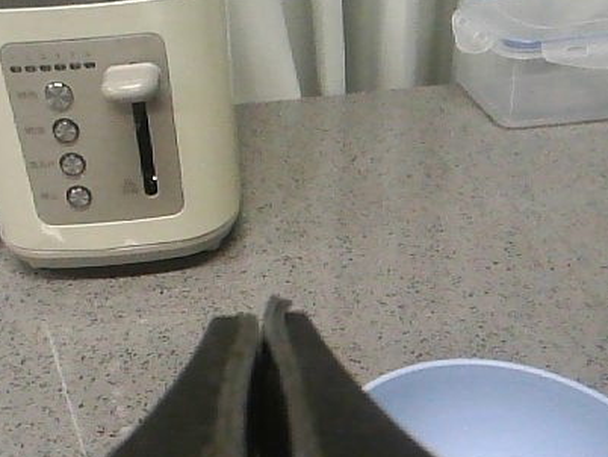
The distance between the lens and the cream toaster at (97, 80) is 37.2 cm.
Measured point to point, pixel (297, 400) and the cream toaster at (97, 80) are 31.6 cm apart.
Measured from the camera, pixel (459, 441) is 31.5 cm away.
